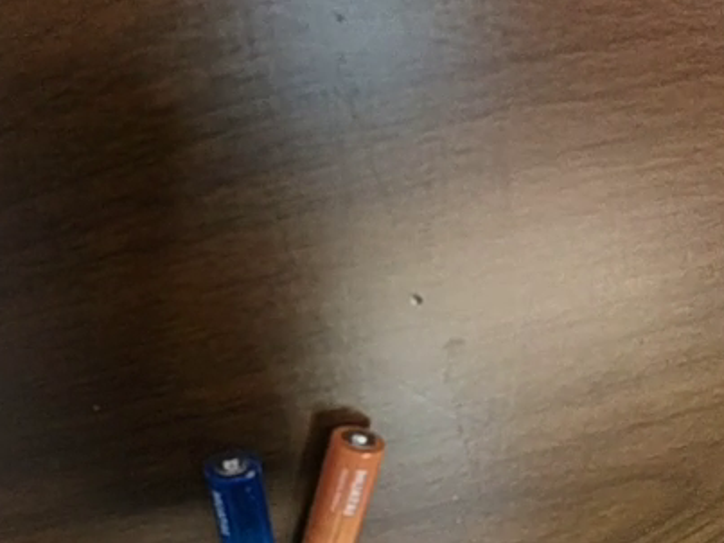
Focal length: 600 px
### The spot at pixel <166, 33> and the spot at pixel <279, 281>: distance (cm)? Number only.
4.5

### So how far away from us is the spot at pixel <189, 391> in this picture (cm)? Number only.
10.4

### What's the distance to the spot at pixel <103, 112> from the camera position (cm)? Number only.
8.8

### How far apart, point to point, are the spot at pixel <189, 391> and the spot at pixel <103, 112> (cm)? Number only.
5.1

